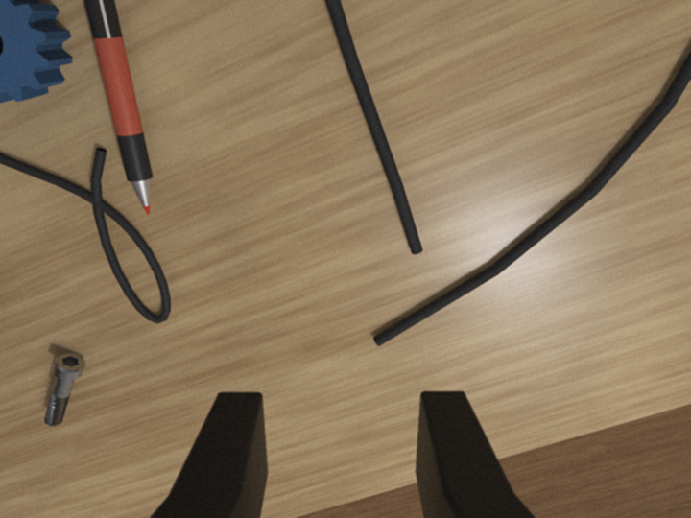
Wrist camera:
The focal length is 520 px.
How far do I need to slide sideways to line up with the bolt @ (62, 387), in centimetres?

15.5 centimetres left

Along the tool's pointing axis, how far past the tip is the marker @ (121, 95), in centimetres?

15.4 centimetres

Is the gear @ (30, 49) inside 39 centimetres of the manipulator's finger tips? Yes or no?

Yes

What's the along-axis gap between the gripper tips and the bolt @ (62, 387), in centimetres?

16.3 centimetres

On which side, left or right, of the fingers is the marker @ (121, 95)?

Left

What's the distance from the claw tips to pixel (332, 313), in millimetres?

182 millimetres

